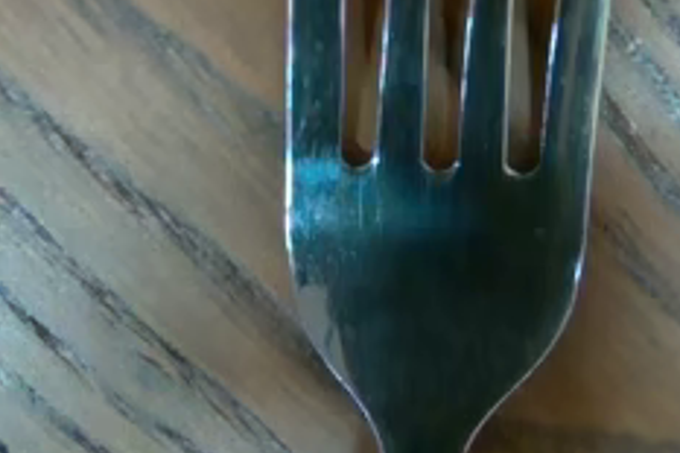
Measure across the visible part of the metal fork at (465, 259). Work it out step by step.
Real size ~ 2.4 cm
Edges: (291, 252), (580, 264)
Size in pixels = sqrt((580 - 291)**2 + (264 - 252)**2) = 289 px
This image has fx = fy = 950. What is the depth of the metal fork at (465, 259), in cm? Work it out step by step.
Depth = focal length * real size / size in pixels = 950 * 2.4 / 289 = 7.9 cm
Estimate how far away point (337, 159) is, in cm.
7.7
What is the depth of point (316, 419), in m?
0.09
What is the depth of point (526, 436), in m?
0.09
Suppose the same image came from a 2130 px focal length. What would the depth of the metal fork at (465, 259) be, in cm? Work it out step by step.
Depth = focal length * real size / size in pixels = 2130 * 2.4 / 289 = 17.7 cm
